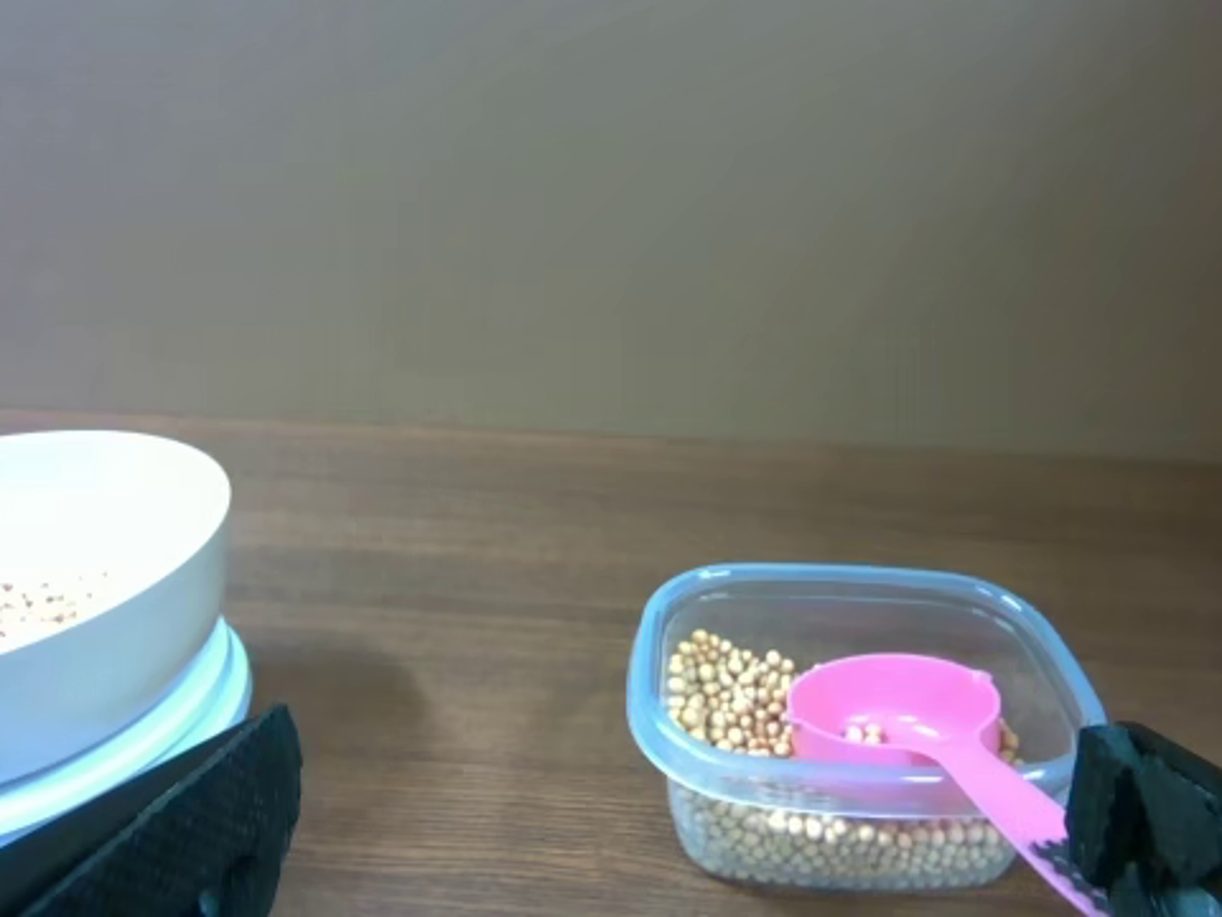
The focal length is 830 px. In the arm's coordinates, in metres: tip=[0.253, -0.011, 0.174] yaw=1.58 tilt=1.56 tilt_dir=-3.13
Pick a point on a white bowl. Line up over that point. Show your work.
White bowl: at (42, 505)
Going straight down, the gripper lands: below the image
Gap right in the image ≈ -0.278 m
Gap up in the image ≈ 0.234 m
Image right, in the arm's axes = (cos(yaw), sin(yaw)) = (cos(1.58), sin(1.58)) = (-0.009, 1.000)
Image up, in the arm's axes = (-sin(yaw), cos(yaw)) = (-1.000, -0.009)
Move = gap right × image right + gap up × image up = -0.278 × (-0.009, 1.000) + 0.234 × (-1.000, -0.009) = (-0.231, -0.280) m
New position = tip + move = (0.253, -0.011) + (-0.231, -0.280) = (0.022, -0.291) m
Length of the move = √((-0.231)² + (-0.280)²) = 0.363 m
Lined up before moving (within 0.02 m)? 0.363 ≥ 0.02, so no
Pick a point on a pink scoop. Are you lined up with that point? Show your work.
Pink scoop: at (915, 696)
Going straight down, the gripper lands: below the image
Gap right in the image ≈ 0.088 m
Gap up in the image ≈ 0.172 m
Image right, in the arm's axes = (cos(yaw), sin(yaw)) = (cos(1.58), sin(1.58)) = (-0.009, 1.000)
Image up, in the arm's axes = (-sin(yaw), cos(yaw)) = (-1.000, -0.009)
Move = gap right × image right + gap up × image up = 0.088 × (-0.009, 1.000) + 0.172 × (-1.000, -0.009) = (-0.173, 0.086) m
New position = tip + move = (0.253, -0.011) + (-0.173, 0.086) = (0.080, 0.075) m
Length of the move = √((-0.173)² + 0.086²) = 0.193 m
Lined up (within 0.02 m)? 0.193 ≥ 0.02, so no
